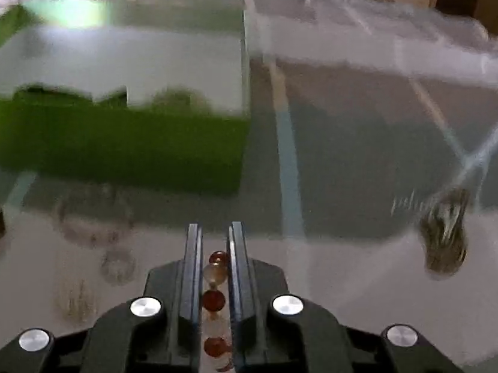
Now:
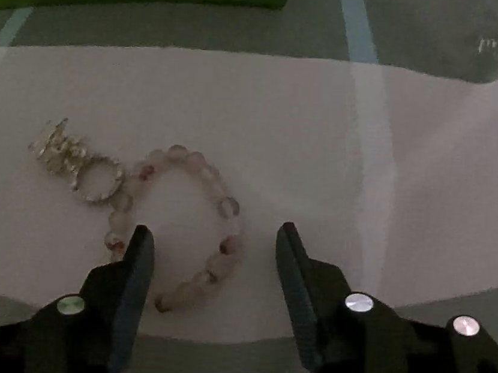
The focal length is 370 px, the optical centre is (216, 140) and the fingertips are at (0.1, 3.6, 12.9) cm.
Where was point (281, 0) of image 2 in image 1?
[233, 188]
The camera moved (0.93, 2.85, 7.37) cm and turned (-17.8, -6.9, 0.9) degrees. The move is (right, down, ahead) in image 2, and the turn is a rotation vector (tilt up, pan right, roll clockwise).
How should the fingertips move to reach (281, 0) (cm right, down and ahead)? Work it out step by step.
In image 1: (233, 188)
Lens distortion: too large to triangulate
Depth by eye ≈ 19.3 cm
Right of the camera ≈ 3.6 cm
Down from the camera ≈ -7.8 cm
Offset = (right, down, depth) - fingertips = (3.6, -7.8, 19.3) - (0.1, 3.6, 12.9) = (3.5, -11.4, 6.4) cm
If I closed now, would that point be between the fingertips? no
